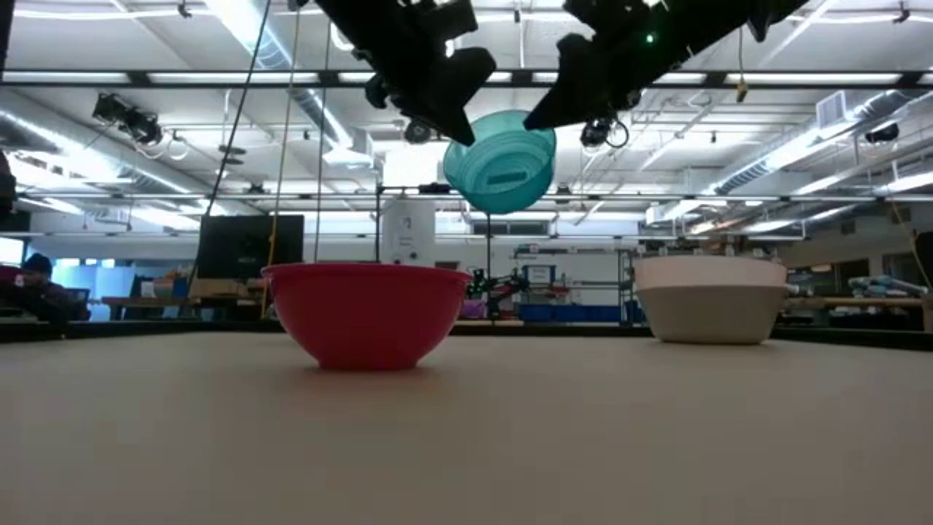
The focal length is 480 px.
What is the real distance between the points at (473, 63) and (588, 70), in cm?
9.4
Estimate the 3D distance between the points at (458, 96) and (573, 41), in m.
0.100
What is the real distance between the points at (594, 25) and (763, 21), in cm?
13.2
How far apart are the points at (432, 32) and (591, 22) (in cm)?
14.4
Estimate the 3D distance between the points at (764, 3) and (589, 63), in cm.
14.4
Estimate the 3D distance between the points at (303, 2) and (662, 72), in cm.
31.1
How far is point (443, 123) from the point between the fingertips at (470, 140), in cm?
5.1
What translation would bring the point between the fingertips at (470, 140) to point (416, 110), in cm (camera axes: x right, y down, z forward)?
-5.6, -2.3, -3.5
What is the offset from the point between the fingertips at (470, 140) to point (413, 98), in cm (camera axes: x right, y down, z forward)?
-5.8, -3.4, -3.6
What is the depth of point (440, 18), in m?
0.440
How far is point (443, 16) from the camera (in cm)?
44.1
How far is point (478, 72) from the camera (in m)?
0.400
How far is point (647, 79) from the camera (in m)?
0.428
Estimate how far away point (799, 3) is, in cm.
41.2
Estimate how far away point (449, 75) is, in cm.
39.2
